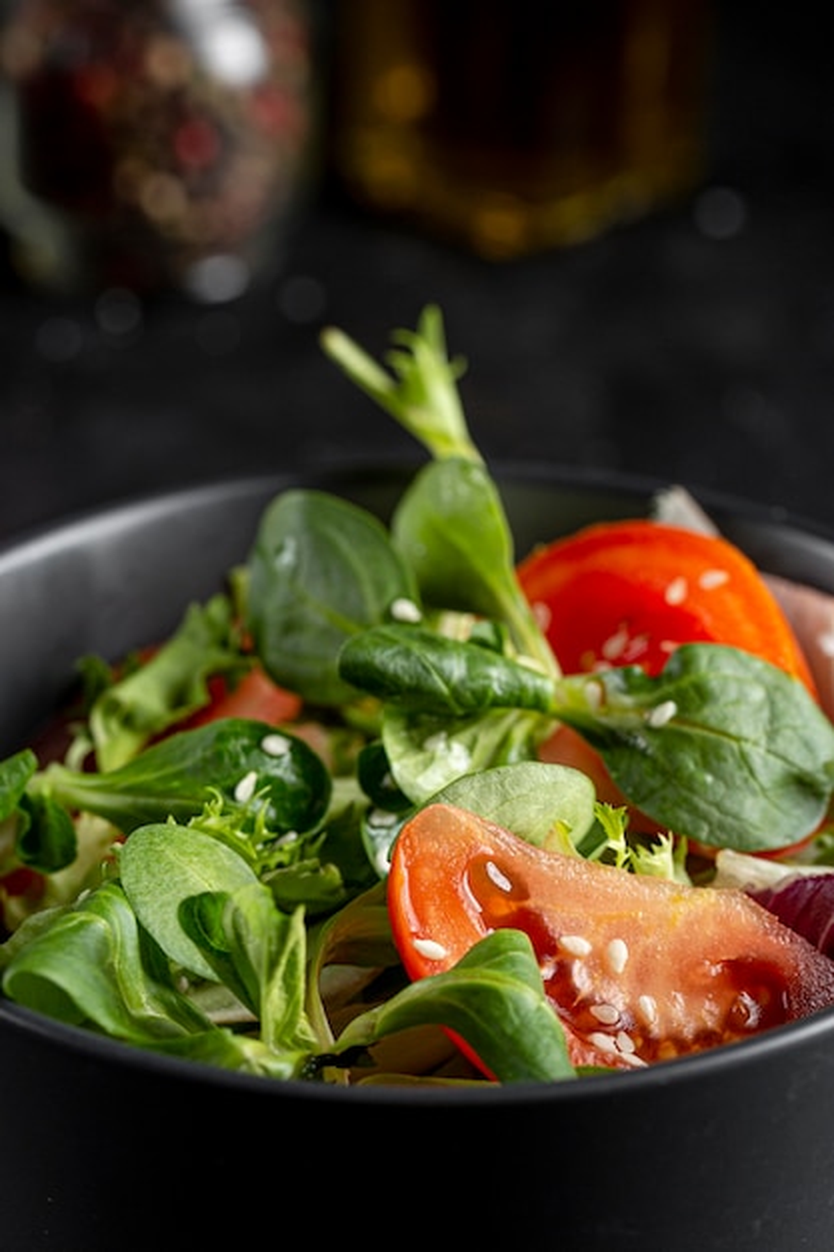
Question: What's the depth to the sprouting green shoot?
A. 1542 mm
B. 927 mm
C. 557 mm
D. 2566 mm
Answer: C

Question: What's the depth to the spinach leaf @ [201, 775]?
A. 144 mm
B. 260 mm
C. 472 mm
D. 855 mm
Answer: C

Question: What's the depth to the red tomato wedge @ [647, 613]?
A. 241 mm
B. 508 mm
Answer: B

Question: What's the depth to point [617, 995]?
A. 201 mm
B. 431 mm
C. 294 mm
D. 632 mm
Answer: B

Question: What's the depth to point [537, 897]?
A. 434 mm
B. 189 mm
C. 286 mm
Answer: A

